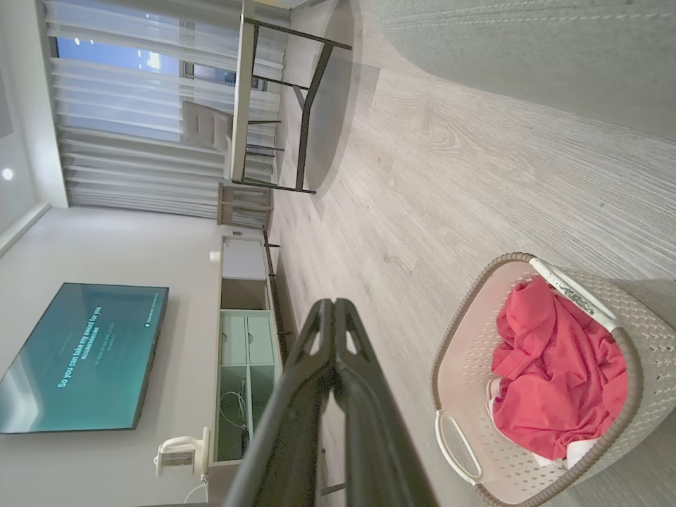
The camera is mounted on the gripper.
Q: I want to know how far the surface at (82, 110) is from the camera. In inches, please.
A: Estimated at 138.8 inches.
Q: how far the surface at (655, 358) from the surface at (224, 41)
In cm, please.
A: Straight line: 413.6 centimetres.
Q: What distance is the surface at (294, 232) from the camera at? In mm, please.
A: Roughly 2473 millimetres.
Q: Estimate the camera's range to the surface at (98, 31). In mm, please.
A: It's 3223 millimetres away.
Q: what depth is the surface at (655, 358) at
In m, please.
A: I'd estimate 0.310 metres.
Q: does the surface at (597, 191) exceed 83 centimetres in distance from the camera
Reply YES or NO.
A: NO
